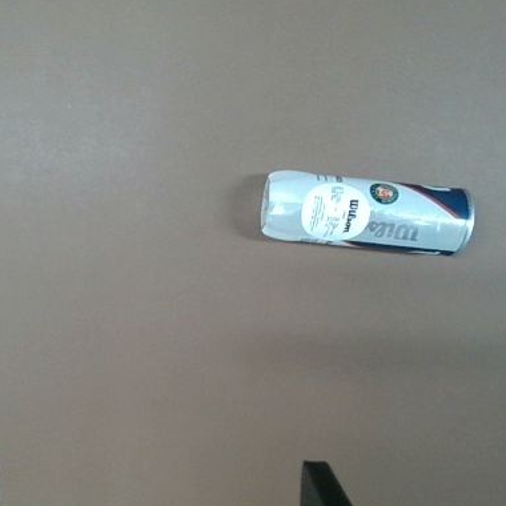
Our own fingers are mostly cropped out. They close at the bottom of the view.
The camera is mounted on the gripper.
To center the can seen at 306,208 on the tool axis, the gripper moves 138 mm right and 118 mm up.
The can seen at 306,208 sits 420 mm from the gripper's fingertips.
